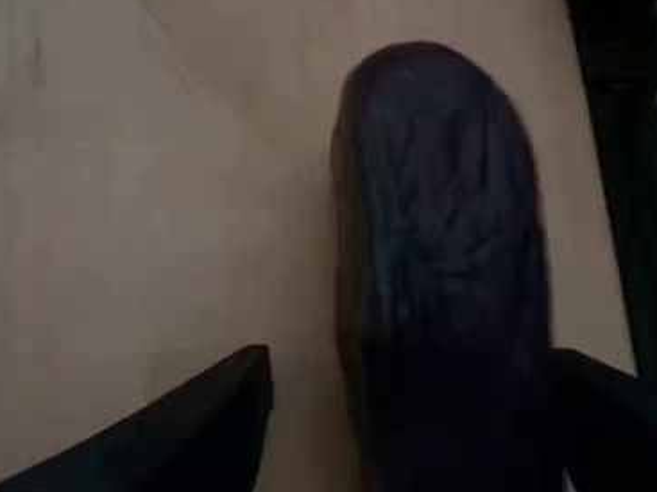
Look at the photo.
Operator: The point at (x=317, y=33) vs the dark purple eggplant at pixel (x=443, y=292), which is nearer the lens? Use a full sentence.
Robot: Of the two, the point at (x=317, y=33) and the dark purple eggplant at pixel (x=443, y=292), the one nearest the camera is the dark purple eggplant at pixel (x=443, y=292).
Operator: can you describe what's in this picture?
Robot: a dim, blurry close-up of a long, dark, rounded object with a wrinkled skin on a pale tabletop, with dark gripper fingers at the bottom.
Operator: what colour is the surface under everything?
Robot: light brown or beige
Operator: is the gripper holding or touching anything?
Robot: its dark fingers are on either side of a long dark wrinkled object, but it's too dim to tell if they're gripping it.
